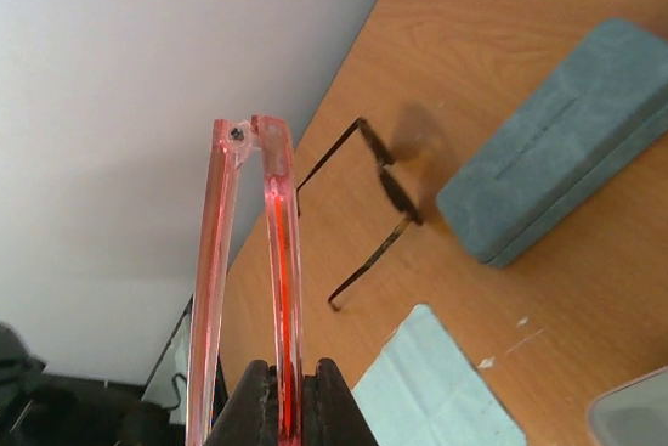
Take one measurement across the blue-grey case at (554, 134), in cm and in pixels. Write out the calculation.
Real size ≈ 7.1 cm
Edge pixels: (522, 103), (605, 182)
Size in pixels = sqrt((605 - 522)^2 + (182 - 103)^2) = 115 px
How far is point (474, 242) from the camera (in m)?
0.321
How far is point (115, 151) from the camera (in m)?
0.688
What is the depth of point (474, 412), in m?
0.318
